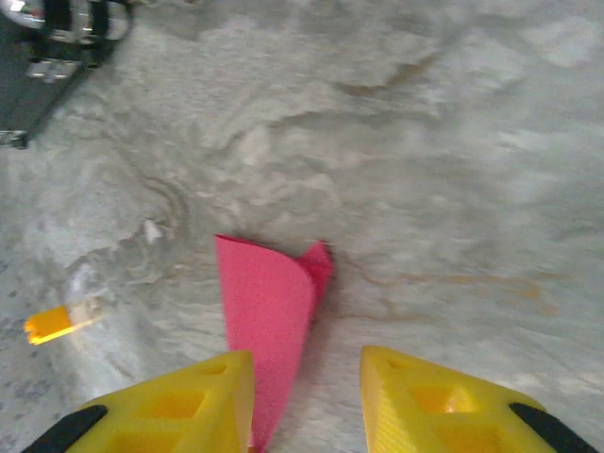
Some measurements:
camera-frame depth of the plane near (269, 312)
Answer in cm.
The depth is 19.3 centimetres.
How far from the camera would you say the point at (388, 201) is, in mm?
Roughly 139 millimetres from the viewpoint.
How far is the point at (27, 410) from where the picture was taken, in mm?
Maybe 611 millimetres.
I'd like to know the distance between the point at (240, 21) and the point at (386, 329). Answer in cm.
I get 15.1 centimetres.
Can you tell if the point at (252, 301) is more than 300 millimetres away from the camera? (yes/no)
No
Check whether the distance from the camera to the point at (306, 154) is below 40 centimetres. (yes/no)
Yes
